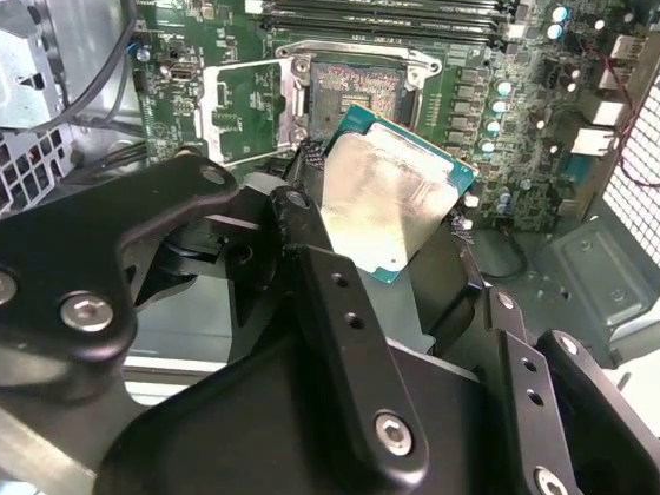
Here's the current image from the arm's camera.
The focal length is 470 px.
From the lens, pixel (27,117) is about 23.2cm away.
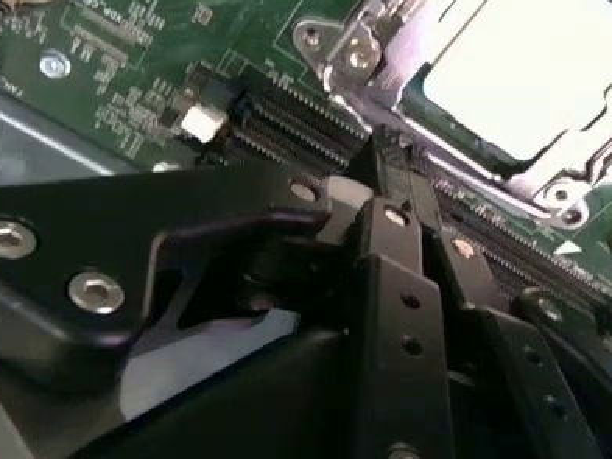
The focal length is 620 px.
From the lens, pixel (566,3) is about 13.7cm away.
